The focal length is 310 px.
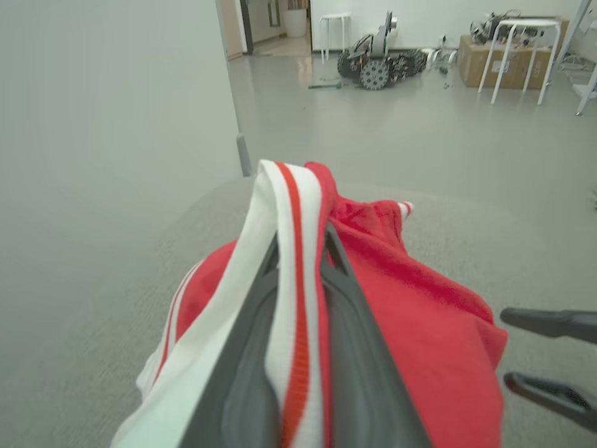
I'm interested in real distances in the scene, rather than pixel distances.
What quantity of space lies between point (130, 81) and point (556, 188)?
1451 millimetres

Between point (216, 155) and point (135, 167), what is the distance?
0.294 m

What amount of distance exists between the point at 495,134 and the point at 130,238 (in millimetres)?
1698

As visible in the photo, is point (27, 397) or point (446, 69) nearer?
point (27, 397)

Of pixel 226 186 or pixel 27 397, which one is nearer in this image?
pixel 27 397

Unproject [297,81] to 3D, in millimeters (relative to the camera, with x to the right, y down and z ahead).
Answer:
(-5, -1165, 2467)

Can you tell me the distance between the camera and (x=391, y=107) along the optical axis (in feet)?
6.232

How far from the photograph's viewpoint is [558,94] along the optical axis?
1968 millimetres

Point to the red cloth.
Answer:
(427, 323)

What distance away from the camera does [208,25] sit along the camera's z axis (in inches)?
30.97

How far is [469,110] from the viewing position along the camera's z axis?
181.1 cm

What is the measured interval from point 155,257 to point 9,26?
40.7 centimetres

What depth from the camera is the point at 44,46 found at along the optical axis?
450 mm

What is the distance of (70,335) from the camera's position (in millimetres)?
288

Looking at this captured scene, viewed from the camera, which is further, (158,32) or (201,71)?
(201,71)

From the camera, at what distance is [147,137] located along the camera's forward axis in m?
0.671

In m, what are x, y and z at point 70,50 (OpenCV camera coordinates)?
(-0.384, -0.293, 0.488)

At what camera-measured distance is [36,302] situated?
1.673ft
